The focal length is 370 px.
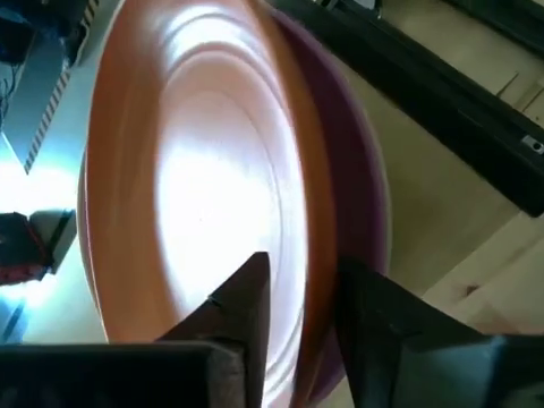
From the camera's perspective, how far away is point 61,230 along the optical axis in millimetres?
2226

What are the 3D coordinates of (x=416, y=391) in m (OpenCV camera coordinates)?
(0.022, 0.029, 0.056)

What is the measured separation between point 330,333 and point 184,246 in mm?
122

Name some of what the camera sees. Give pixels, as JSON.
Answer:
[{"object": "purple plate", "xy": [355, 227]}]

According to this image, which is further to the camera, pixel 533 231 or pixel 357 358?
pixel 533 231

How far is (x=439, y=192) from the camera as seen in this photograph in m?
0.149

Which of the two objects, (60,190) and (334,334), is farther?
(60,190)

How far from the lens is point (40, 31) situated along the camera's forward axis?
7.430ft

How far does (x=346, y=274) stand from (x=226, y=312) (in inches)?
1.31

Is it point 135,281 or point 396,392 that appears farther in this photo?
point 135,281

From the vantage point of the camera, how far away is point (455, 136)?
11.8 centimetres

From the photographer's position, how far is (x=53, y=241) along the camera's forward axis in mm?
2288

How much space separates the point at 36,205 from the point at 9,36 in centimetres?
109.2

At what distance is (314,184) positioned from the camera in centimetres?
8.7

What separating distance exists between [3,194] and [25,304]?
0.833 metres

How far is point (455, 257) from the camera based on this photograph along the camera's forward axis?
14.9 centimetres

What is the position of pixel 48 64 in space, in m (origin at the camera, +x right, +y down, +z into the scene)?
(-1.410, -0.881, 2.266)

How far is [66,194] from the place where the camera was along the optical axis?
2.198 metres
